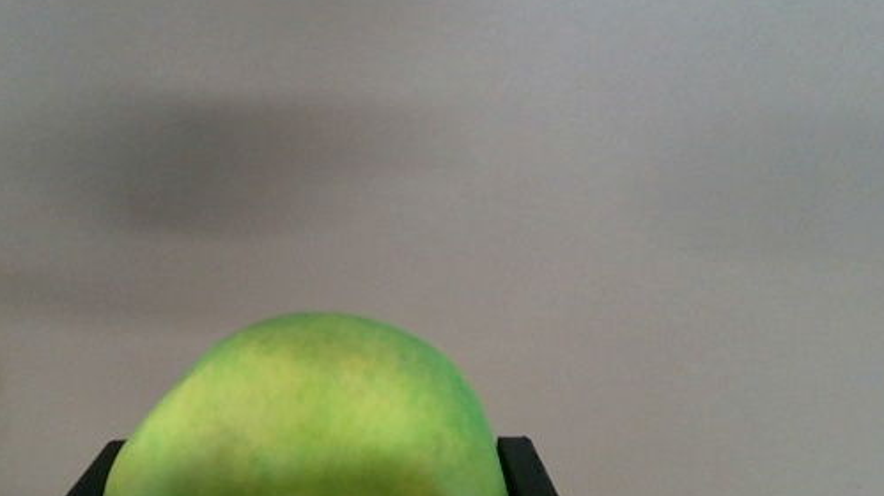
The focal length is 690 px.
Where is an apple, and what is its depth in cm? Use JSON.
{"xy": [312, 488], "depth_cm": 11.3}
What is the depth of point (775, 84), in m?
0.356
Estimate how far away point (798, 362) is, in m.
0.425
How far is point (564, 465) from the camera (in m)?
0.473
